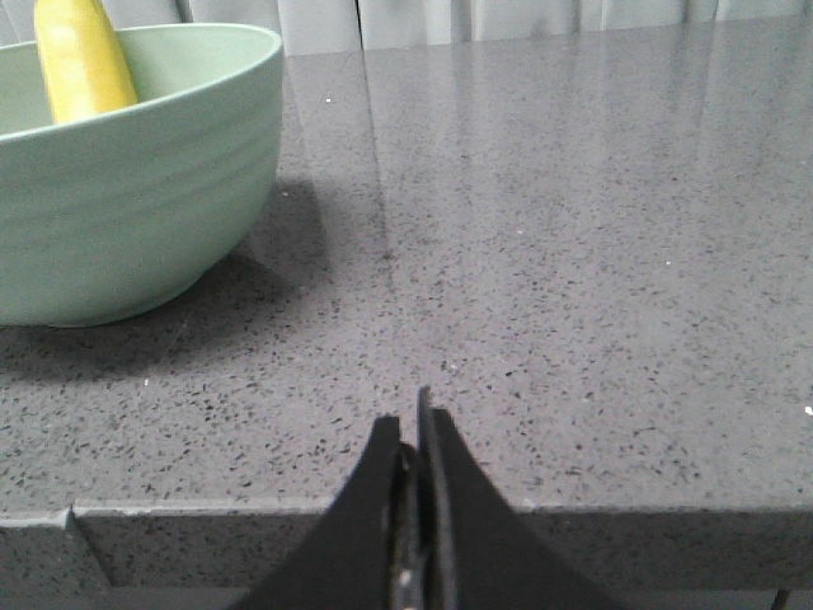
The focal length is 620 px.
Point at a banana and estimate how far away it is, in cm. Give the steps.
Pixel: (85, 73)
Edges: (41, 64), (119, 44)
Apparent span = sqrt((119 - 41)**2 + (64 - 44)**2) = 81 px
Physical span ~ 3.8 cm
Depth = focal length * physical span / apparent span = 620 * 3.8 / 81 = 29.1 cm
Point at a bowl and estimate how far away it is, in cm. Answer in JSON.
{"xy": [128, 200], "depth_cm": 21.0}
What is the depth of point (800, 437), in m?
0.19
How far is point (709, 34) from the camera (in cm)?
62.9
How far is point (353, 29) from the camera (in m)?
0.71
